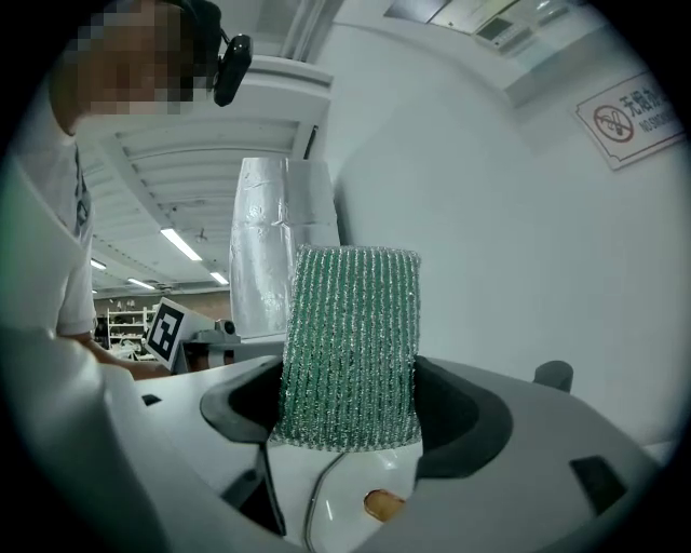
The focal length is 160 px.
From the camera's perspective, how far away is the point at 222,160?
121.5cm

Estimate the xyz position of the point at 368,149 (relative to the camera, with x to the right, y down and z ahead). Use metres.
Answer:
(0.077, -0.449, 0.490)

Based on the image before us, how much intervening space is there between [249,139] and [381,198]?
1.592 m

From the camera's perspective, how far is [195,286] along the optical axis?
3809mm

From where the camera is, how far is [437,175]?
11.36 inches

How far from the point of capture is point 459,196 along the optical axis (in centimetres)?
25.5

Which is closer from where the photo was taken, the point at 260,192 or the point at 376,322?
the point at 376,322

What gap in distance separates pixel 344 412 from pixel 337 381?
0.019 metres

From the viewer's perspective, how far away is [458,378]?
0.199 ft

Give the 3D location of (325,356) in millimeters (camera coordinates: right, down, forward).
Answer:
(-13, 50, 94)

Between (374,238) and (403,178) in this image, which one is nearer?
(403,178)

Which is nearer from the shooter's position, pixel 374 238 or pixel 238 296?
pixel 238 296

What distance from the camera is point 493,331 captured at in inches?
8.14

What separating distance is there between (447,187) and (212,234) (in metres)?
3.261

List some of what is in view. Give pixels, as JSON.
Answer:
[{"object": "lid", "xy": [323, 487]}]

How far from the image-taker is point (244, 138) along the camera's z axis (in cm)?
109.1

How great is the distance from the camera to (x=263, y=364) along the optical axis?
82 mm

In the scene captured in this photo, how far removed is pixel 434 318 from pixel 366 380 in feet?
0.953
